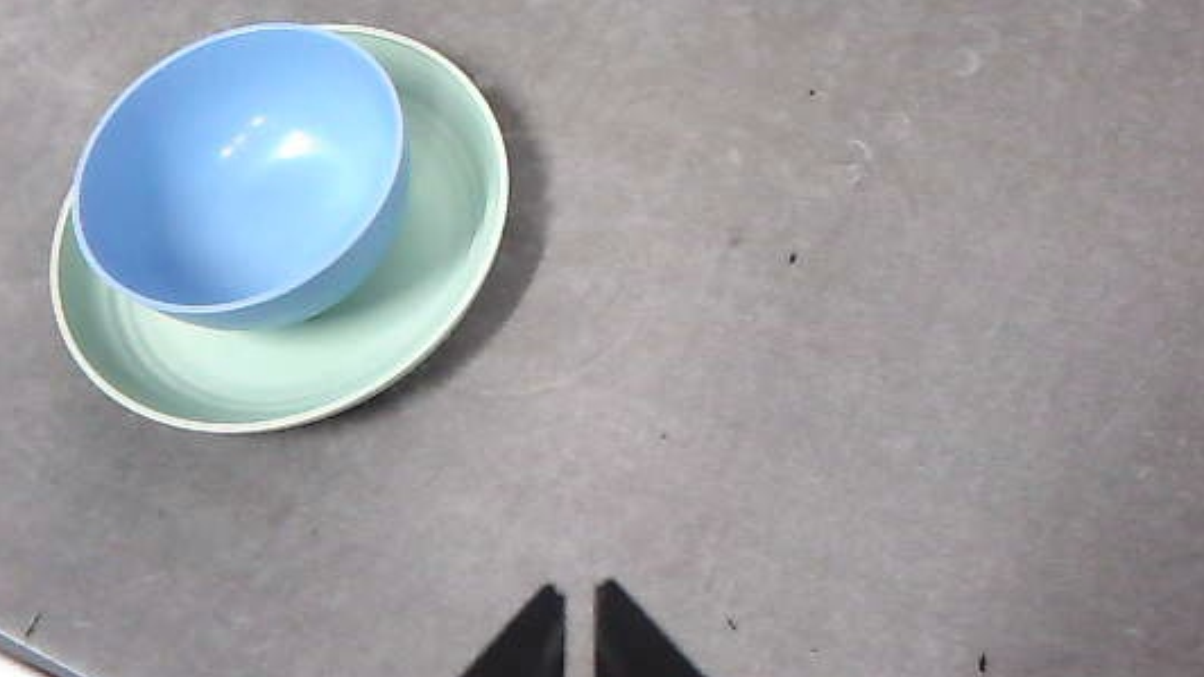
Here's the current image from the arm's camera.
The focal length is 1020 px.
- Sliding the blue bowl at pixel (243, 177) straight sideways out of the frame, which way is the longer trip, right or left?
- Right
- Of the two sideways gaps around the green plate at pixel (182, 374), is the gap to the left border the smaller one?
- Yes
